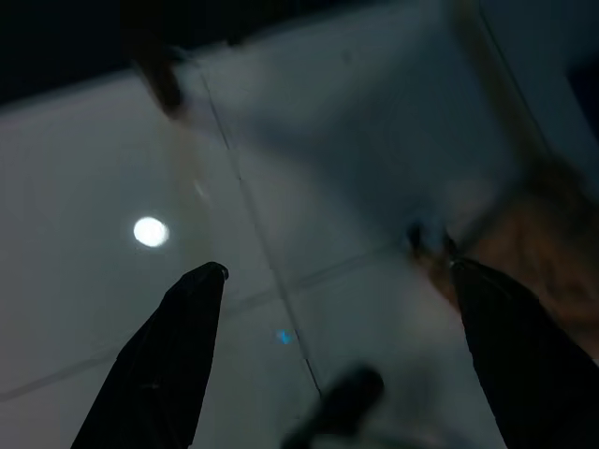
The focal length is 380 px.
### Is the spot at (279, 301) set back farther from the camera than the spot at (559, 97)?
no

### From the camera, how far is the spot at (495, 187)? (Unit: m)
0.808 m

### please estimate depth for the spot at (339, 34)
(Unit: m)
0.827 m

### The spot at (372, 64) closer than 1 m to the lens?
yes

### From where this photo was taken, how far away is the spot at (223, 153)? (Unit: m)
0.725 m

